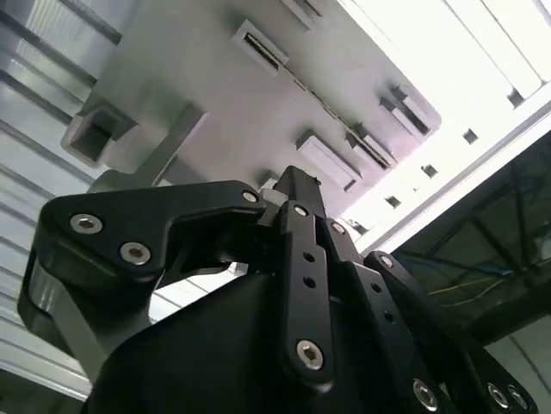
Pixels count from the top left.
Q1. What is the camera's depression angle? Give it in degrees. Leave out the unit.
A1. 60

